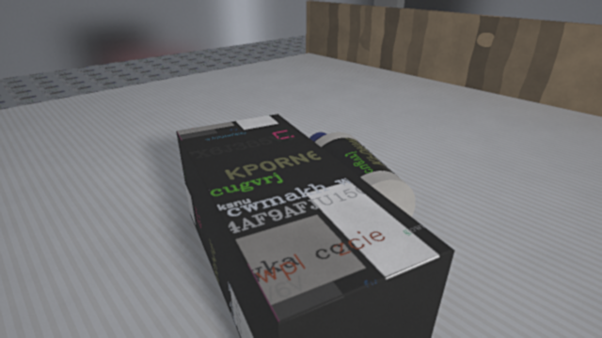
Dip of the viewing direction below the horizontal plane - 29°
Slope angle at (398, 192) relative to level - 90°
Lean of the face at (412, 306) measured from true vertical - 0°
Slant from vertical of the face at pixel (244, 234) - 90°
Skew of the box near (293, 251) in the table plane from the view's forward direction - 27°
